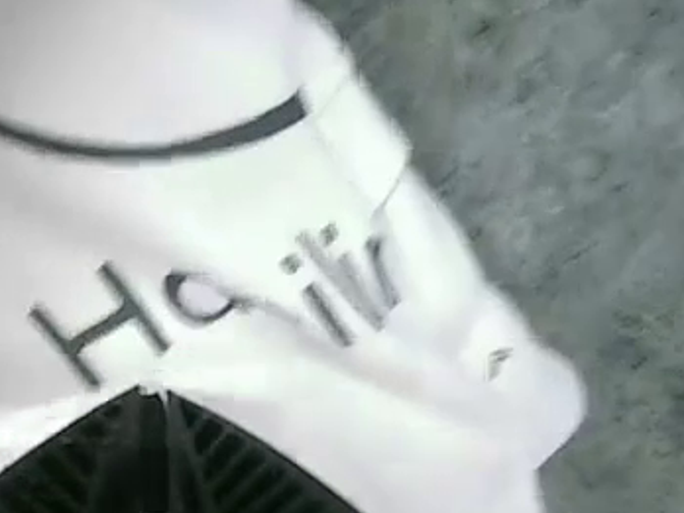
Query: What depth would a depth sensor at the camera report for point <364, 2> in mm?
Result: 167 mm
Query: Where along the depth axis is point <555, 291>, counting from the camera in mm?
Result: 184 mm
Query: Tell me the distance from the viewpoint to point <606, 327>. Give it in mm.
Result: 188 mm
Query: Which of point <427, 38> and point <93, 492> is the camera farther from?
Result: point <427, 38>
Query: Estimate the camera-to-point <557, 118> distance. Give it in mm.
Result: 176 mm
